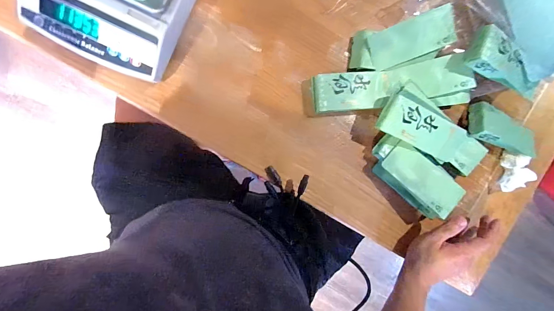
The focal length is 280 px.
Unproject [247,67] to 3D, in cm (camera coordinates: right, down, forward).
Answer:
(-4.6, -13.7, 44.2)

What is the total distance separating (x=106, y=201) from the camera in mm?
553

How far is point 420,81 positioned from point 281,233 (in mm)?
330

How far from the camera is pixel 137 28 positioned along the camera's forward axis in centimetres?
37.1

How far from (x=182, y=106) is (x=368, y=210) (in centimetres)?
35.3

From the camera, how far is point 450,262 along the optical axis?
43.5 centimetres

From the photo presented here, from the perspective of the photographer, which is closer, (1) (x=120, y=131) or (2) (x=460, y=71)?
(2) (x=460, y=71)

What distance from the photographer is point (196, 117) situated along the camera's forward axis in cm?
45.1

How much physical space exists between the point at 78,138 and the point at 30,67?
11.41 inches

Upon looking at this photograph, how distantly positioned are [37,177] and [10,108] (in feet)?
0.923

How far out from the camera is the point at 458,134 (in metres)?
0.441

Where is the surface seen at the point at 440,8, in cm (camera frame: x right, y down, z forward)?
(24.1, -21.7, 41.8)

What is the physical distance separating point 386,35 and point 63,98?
3.894 ft

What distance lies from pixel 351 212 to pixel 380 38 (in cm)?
27.9

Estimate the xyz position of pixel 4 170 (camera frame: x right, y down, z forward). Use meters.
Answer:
(-1.054, 0.057, 1.103)

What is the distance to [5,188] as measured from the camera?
111.3 centimetres

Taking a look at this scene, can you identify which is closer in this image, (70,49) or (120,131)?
(70,49)

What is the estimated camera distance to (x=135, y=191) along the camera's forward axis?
21.40 inches

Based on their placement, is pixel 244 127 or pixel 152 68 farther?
pixel 244 127

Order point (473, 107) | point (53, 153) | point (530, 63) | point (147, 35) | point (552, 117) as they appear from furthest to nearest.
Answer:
point (53, 153), point (552, 117), point (473, 107), point (530, 63), point (147, 35)

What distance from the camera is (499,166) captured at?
1.663 feet

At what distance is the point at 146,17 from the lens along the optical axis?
36.3cm

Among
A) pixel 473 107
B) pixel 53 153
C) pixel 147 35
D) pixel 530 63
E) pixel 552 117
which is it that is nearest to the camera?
pixel 147 35
